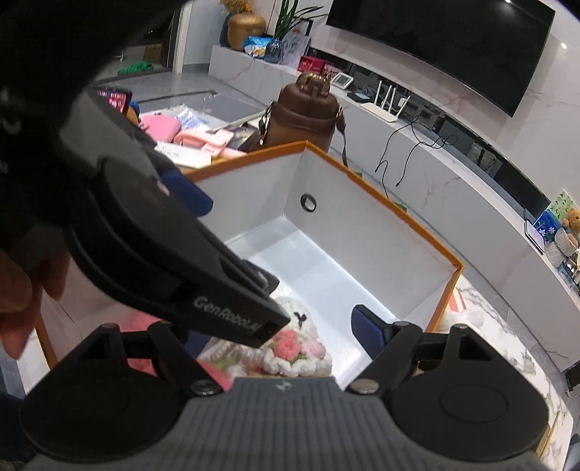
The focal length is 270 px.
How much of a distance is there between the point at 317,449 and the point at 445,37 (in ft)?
5.08

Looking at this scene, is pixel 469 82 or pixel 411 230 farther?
pixel 469 82

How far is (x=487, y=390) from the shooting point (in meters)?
0.04

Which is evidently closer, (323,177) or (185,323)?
(185,323)

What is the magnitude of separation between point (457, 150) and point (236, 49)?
5.940 feet

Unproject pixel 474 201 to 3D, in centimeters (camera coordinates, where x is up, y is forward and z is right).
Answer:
(19.4, 102.0, 86.6)

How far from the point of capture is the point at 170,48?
1.88m

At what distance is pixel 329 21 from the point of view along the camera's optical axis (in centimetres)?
125.3

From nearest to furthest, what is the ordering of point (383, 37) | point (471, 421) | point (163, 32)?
point (471, 421), point (383, 37), point (163, 32)

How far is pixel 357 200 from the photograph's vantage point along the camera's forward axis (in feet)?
0.91

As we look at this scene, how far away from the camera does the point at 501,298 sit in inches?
40.45

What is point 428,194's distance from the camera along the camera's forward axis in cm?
119.1

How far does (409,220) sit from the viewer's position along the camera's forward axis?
9.56 inches

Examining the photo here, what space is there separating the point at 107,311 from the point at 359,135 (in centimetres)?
141.6

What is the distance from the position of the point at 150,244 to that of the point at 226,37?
8.183 ft

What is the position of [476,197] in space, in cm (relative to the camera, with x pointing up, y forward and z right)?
(21.3, 100.6, 86.8)

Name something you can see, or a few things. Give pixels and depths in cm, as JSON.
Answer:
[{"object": "crocheted toy", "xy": [290, 348], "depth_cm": 16.6}]

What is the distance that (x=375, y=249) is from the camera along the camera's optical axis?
0.29 m
